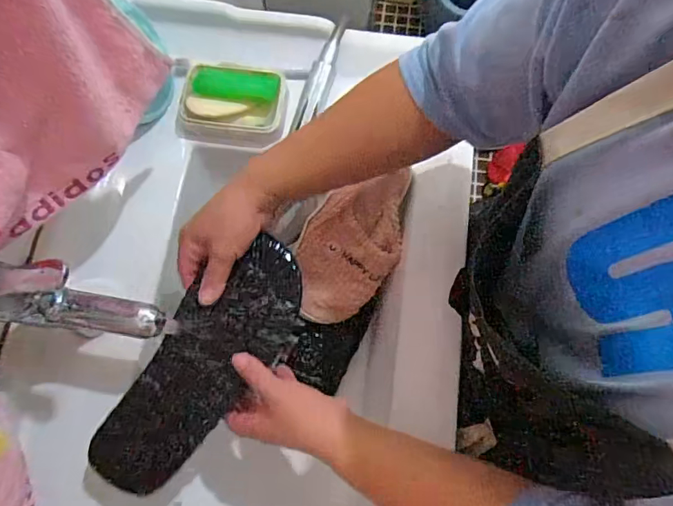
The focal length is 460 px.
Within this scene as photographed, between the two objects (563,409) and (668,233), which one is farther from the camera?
(563,409)

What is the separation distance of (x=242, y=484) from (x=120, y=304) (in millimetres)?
292

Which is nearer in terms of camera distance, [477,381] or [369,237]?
[477,381]

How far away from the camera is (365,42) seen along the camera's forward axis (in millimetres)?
576

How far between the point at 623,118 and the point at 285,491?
0.519 metres

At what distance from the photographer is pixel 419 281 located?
1.853 ft

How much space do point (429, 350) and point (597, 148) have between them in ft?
1.292

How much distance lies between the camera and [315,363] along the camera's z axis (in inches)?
23.22

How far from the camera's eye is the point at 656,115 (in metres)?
0.198

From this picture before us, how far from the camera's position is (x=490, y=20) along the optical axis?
1.018 feet

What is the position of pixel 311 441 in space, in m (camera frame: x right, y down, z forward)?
(-0.020, 0.155, 0.378)

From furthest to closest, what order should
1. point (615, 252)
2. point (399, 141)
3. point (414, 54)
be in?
point (399, 141) > point (414, 54) > point (615, 252)

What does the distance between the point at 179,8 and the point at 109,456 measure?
20.03 inches

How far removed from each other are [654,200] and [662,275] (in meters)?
0.034

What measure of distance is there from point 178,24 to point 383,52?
0.850ft

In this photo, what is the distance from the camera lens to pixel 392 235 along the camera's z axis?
0.555 meters

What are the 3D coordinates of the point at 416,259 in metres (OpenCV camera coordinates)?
(0.097, 0.007, 0.557)

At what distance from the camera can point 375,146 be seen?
16.22 inches

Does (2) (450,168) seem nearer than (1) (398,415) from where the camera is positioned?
Yes

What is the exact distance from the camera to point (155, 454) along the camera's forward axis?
427 mm

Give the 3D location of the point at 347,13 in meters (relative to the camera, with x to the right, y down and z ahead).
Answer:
(0.035, -0.777, 1.498)

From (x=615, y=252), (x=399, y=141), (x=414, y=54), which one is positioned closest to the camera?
(x=615, y=252)

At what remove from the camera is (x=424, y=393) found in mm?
574
